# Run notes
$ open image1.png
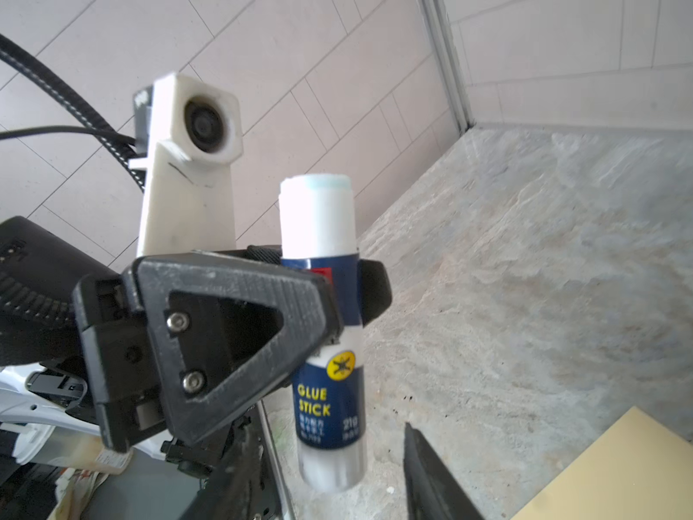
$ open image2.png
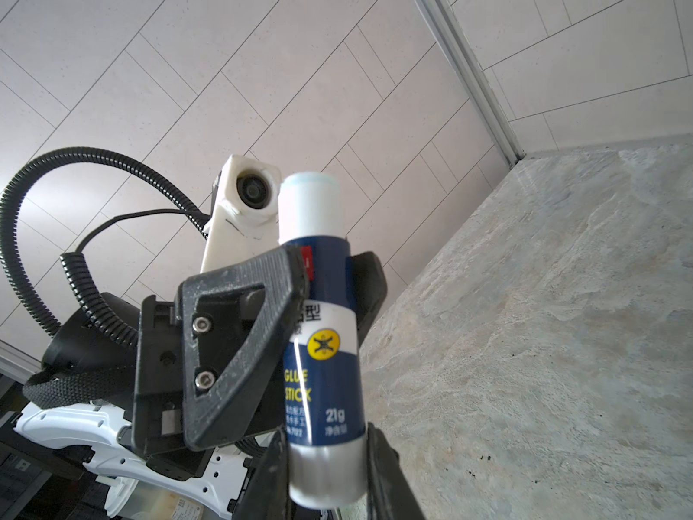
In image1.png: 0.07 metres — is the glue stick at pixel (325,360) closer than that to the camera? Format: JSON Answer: {"value": false}
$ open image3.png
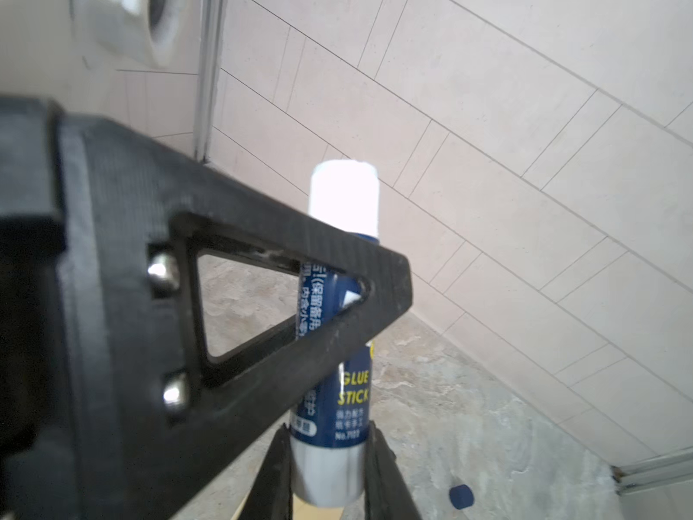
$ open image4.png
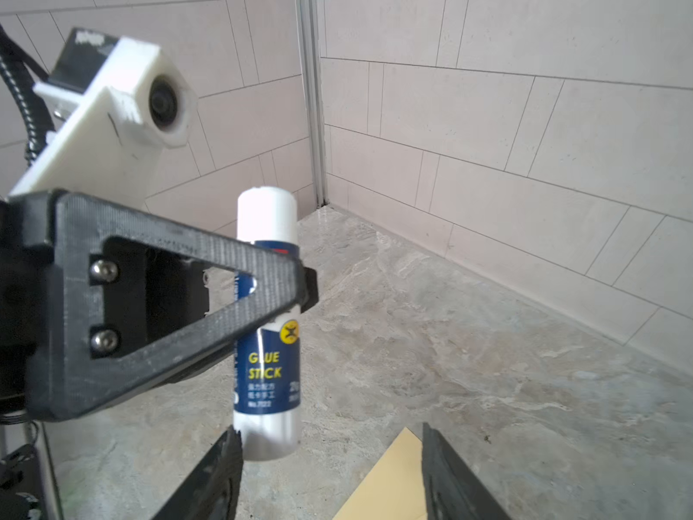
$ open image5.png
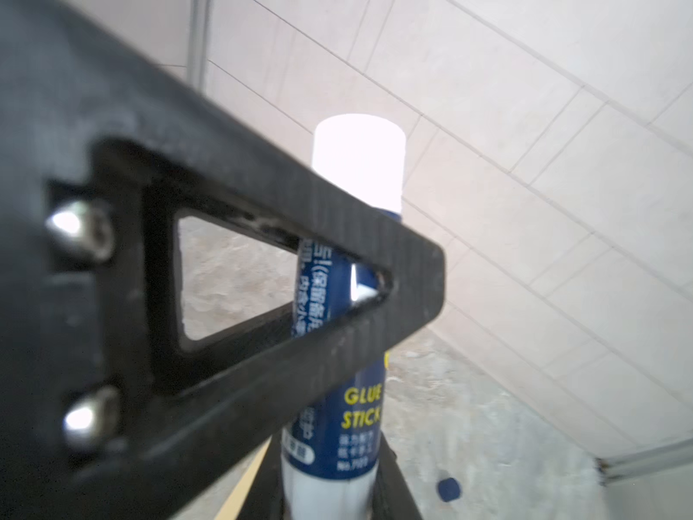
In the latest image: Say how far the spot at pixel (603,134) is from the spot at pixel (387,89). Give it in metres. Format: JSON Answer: {"value_m": 0.331}
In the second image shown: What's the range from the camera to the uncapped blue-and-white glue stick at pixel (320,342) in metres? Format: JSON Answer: {"value_m": 0.083}
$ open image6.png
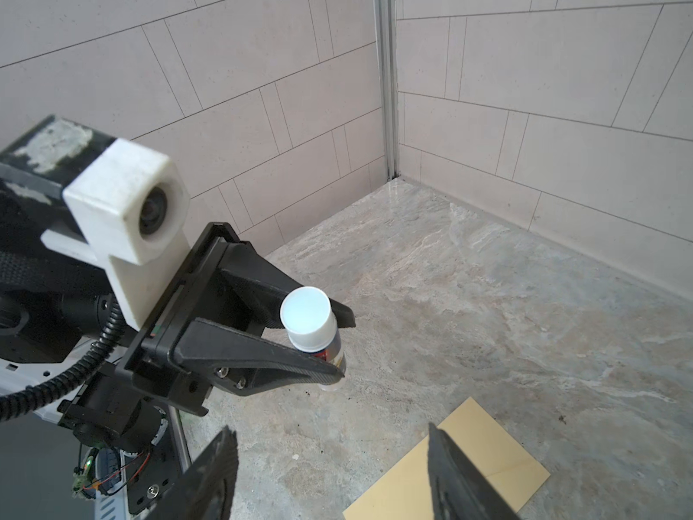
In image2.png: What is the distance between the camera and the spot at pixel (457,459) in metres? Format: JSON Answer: {"value_m": 0.362}
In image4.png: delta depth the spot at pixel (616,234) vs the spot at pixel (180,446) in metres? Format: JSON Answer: {"value_m": 0.096}
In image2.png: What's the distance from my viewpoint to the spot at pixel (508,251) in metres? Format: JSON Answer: {"value_m": 0.540}
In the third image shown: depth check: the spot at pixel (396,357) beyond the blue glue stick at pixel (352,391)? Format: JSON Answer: {"value": true}
